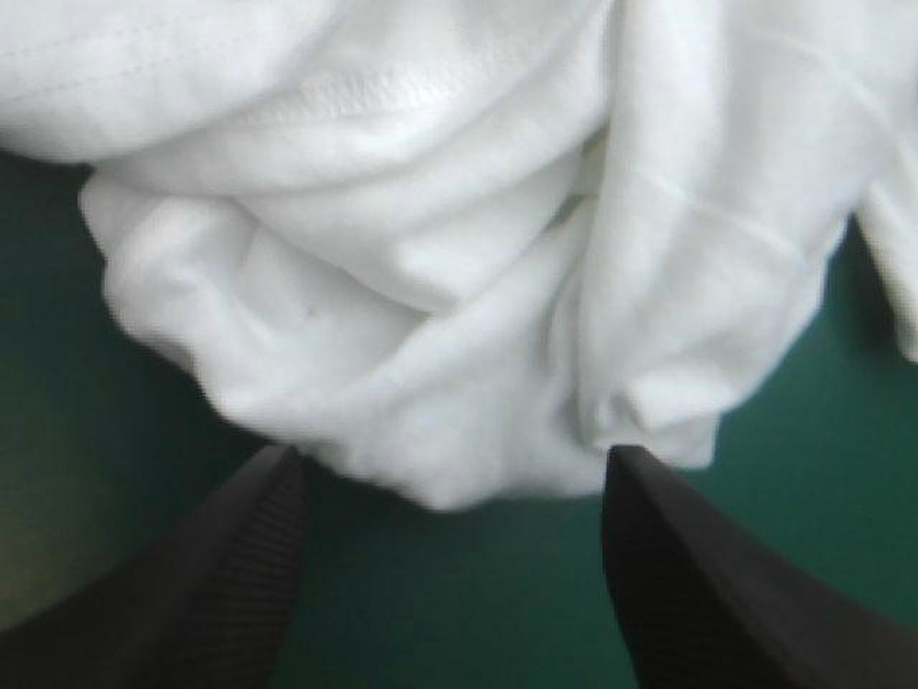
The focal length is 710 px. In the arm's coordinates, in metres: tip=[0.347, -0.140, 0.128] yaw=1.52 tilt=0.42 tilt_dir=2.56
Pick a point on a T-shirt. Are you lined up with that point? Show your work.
T-shirt: pixel (459, 244)
Going straight down, the gripper lands at: (425, 453)
Error right in the picture ~ 0.006 m
Error up in the picture ~ 0.044 m
Picture right, in the arm's axes = (cos(yaw), sin(yaw)) = (cos(1.52), sin(1.52)) = (0.051, 0.999)
Picture up, in the arm's axes = (-sin(yaw), cos(yaw)) = (-0.999, 0.051)
Move = error right * picture right + error up * picture up = 0.006 * (0.051, 0.999) + 0.044 * (-0.999, 0.051) = (-0.044, 0.008) m
Goal = tip + move = (0.347, -0.140) + (-0.044, 0.008) = (0.303, -0.132) m
Distance to move = sqrt((-0.044)**2 + 0.008**2) = 0.045 m
Lined up (within 0.02 m)? 0.045 >= 0.02, so no
